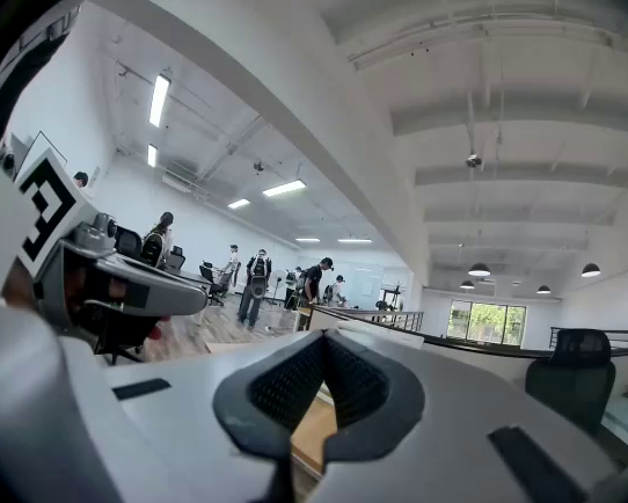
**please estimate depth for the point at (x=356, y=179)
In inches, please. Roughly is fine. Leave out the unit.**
61

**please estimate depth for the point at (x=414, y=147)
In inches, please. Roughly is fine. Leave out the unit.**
94

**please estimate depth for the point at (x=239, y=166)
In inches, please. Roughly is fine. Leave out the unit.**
155

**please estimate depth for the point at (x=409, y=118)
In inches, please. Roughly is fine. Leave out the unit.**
75

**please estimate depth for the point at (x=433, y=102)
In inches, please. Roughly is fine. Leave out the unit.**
60

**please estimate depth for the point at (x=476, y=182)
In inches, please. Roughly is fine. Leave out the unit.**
94

